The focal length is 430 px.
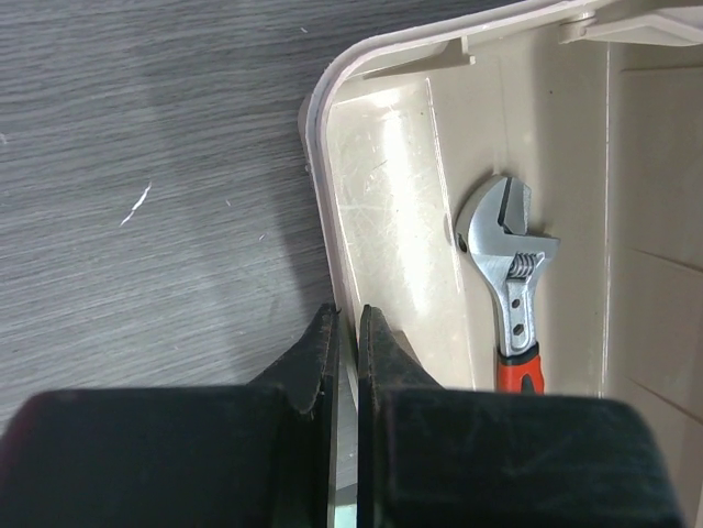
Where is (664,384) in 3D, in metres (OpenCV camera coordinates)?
(0.197, 0.075, 0.270)

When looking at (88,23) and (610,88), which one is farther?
(610,88)

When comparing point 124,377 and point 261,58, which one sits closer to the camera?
point 261,58

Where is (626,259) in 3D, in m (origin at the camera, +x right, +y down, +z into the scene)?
(0.174, -0.004, 0.271)

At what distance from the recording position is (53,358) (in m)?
0.217

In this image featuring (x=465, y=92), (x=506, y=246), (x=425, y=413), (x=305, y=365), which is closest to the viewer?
(x=425, y=413)

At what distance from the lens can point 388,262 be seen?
246 millimetres

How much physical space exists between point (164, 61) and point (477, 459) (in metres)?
0.206

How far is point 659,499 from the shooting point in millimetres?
31

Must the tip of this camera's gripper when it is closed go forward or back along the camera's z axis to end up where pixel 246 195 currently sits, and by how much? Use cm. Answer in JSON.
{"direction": "forward", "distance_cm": 6.7}

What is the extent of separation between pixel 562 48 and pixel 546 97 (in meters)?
0.025

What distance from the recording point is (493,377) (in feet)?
0.984

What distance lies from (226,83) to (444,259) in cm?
15.0

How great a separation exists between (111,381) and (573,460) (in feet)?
0.826

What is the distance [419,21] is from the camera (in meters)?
0.211

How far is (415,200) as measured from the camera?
237mm

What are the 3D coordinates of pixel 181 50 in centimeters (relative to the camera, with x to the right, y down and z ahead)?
(-7.4, -9.4, 18.6)

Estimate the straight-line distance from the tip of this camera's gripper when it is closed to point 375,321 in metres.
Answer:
0.026

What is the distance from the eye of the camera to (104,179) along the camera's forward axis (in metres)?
0.195

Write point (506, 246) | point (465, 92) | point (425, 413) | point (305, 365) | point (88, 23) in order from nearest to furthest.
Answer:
point (425, 413) → point (305, 365) → point (88, 23) → point (465, 92) → point (506, 246)

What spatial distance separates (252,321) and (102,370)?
8.2cm

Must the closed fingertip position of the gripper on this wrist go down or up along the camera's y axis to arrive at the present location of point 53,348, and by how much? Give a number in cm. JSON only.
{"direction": "down", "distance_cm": 2.5}

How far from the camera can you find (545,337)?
0.981 feet

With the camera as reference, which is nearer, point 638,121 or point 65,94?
point 65,94

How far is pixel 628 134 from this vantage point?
24.2 centimetres

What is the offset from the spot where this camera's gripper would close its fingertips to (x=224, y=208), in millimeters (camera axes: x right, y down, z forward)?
(-62, -46, 67)

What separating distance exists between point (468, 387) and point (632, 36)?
219 millimetres
